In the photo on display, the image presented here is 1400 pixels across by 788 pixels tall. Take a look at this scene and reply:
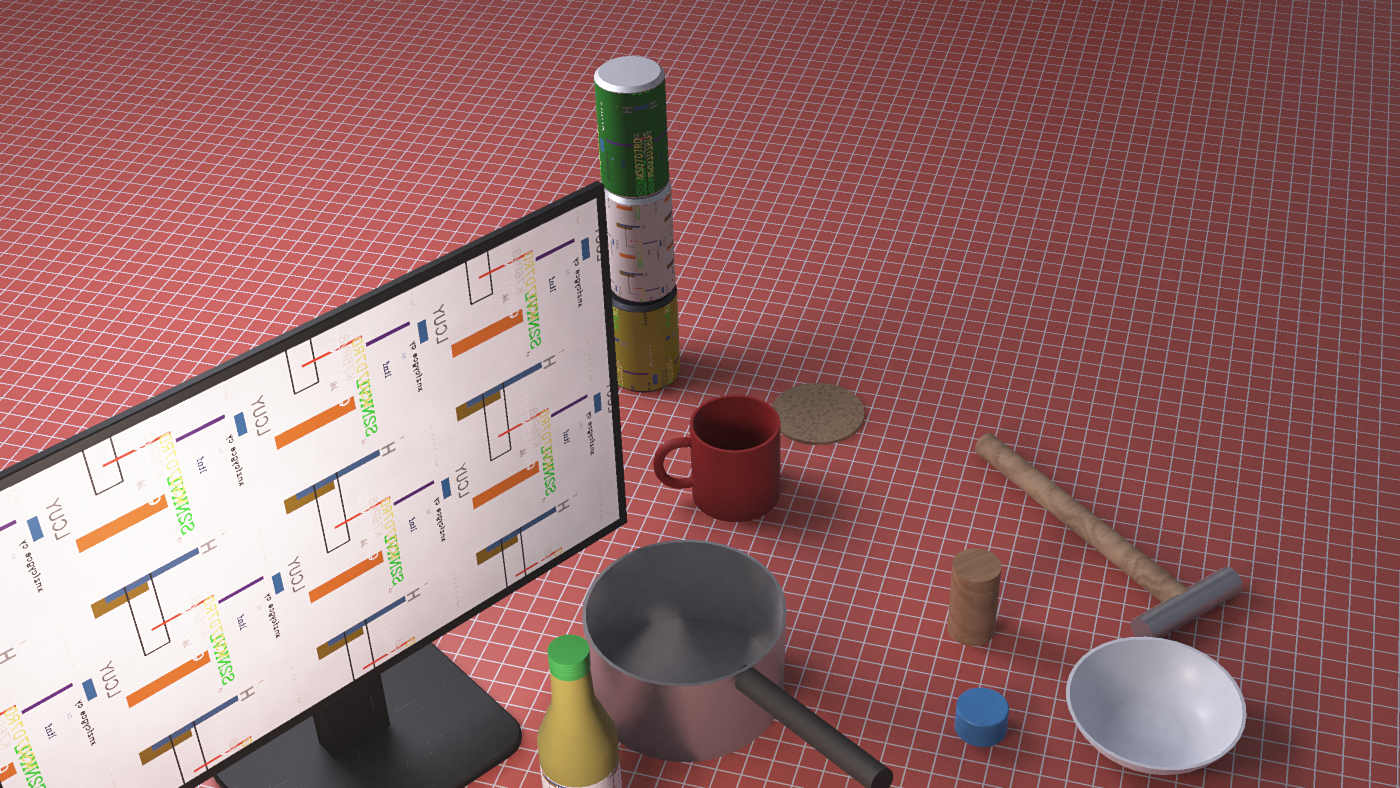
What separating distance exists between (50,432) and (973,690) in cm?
97.6

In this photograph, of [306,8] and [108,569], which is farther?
[306,8]

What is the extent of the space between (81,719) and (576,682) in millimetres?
350

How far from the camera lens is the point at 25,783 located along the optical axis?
4.335ft

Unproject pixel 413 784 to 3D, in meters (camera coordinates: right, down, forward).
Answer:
(-0.234, 0.319, 1.533)

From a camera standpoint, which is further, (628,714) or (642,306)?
(642,306)

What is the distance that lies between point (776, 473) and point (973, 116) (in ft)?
2.505

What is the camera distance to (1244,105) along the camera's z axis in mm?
2356

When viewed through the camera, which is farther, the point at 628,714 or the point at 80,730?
the point at 628,714

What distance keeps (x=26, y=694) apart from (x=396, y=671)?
0.400 meters

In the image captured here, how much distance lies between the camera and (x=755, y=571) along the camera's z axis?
1609mm

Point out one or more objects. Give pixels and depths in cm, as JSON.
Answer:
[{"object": "pot", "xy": [700, 638], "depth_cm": 166.0}, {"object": "cylinder", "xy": [981, 717], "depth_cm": 155.1}]

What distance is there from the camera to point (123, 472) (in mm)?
1253

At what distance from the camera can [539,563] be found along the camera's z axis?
5.259 feet

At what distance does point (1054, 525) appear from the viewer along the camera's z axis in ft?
5.799

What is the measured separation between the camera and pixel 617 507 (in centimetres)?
164.1

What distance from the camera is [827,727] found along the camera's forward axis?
56.46 inches

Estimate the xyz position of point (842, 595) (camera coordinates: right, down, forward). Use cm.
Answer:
(12.9, 18.3, 170.3)
